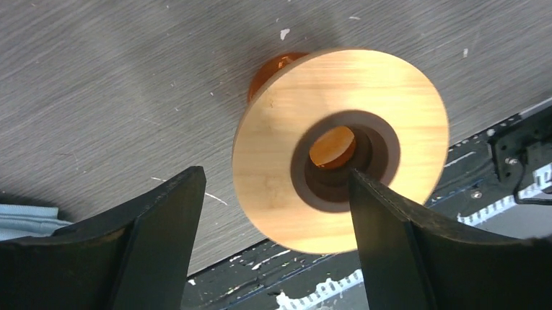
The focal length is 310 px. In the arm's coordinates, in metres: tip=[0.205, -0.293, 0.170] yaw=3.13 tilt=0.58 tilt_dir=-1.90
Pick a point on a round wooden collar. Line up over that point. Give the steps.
Round wooden collar: at (356, 90)
Spot straight below the gripper: (270, 168)
Gap right in the picture ≈ 0.043 m
Gap up in the picture ≈ 0.038 m
Picture right, in the arm's axes = (cos(yaw), sin(yaw)) = (cos(3.13), sin(3.13)) = (-1.000, 0.012)
Picture up, in the arm's axes = (-sin(yaw), cos(yaw)) = (-0.012, -1.000)
Move = gap right × picture right + gap up × picture up = 0.043 × (-1.000, 0.012) + 0.038 × (-0.012, -1.000) = (-0.043, -0.037) m
New position = tip + move = (0.205, -0.293) + (-0.043, -0.037) = (0.162, -0.330) m
Length of the move = √((-0.043)² + (-0.037)²) = 0.057 m
Lined up before moving (within 0.02 m)? 0.057 ≥ 0.02, so no
